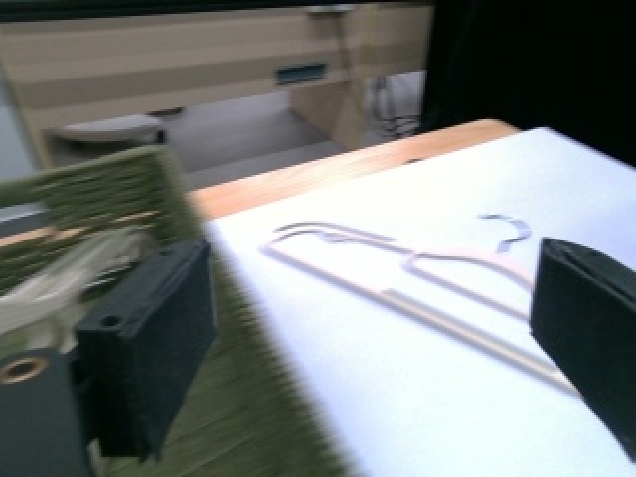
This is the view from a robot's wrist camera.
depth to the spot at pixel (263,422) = 9.8 inches.
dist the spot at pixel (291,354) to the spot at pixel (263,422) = 3.4 inches.
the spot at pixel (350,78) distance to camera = 68.2 inches.
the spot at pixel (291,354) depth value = 13.1 inches.
